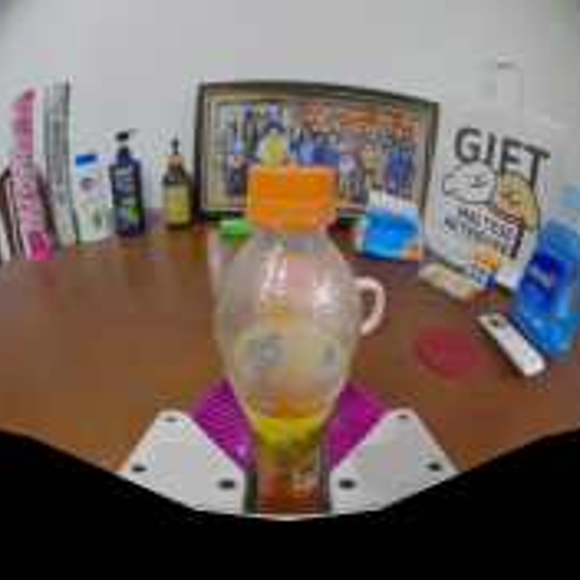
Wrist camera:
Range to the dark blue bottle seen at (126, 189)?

About 53.4 centimeters

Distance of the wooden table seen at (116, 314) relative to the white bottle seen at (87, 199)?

About 34.7 centimeters

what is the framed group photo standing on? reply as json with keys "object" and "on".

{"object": "framed group photo", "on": "brown table"}

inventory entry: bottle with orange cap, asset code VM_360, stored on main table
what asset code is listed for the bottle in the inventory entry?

the asset code listed is VM_360.

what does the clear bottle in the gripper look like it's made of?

clear plastic

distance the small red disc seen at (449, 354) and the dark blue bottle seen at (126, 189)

About 67.4 centimeters

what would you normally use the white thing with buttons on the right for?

controlling a device remotely

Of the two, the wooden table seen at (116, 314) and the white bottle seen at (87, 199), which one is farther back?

The white bottle

